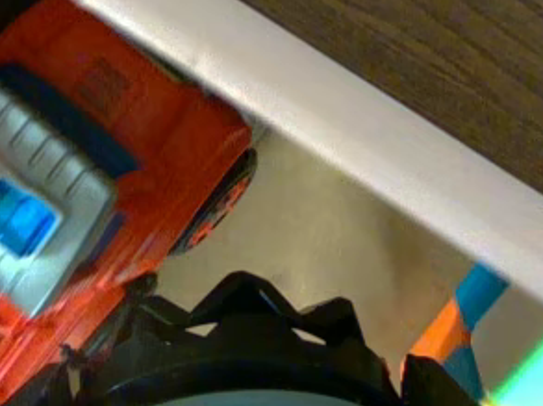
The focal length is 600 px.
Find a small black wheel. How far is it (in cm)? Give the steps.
Location: (215, 208)
Opposite edges: (182, 253), (257, 154)
Span in the image = √((257 - 182)² + (253 - 154)²) = 124 px
Actual span ≈ 3.0 cm
Depth = focal length × actual span / span in the image = 600 × 3.0 / 124 = 14.5 cm
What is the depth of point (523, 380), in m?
0.102
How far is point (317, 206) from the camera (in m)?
0.157
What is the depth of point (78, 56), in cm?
11.6
